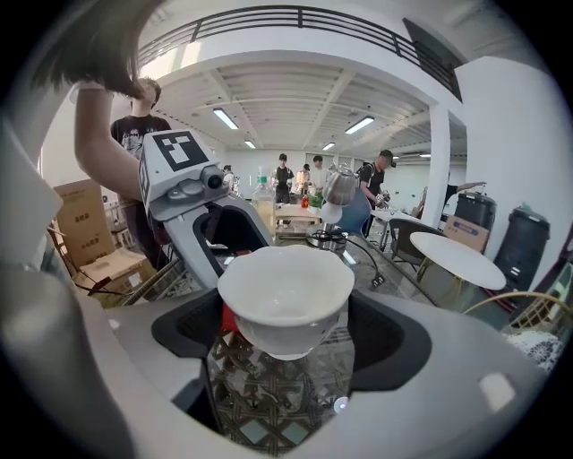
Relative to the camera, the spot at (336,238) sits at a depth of 0.40 m.
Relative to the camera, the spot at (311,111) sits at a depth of 2.69 m.
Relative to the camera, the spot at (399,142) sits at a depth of 3.38 m.
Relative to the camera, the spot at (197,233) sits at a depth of 0.12 m.
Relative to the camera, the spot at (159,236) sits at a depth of 0.12 m.
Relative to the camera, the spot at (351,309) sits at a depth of 0.07 m.
